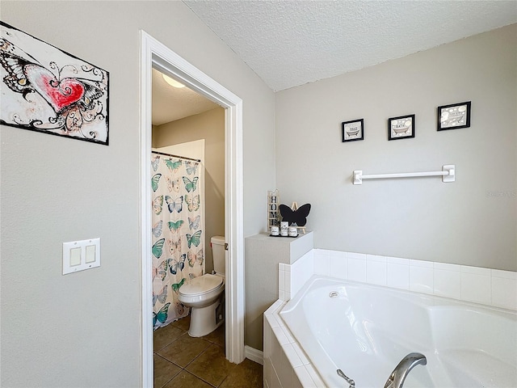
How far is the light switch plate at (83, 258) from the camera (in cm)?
79.1
